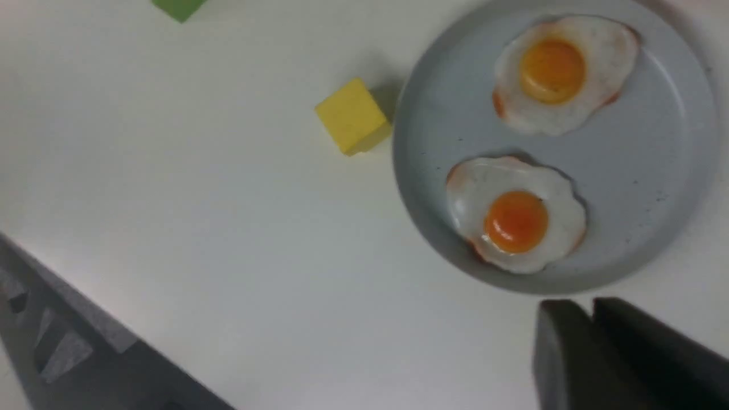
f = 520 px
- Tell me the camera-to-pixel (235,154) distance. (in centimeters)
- 36.9cm.
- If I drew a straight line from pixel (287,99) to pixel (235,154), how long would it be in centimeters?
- 5.4cm.
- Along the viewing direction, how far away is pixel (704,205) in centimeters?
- 31.2cm.
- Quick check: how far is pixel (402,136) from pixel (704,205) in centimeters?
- 18.7cm.
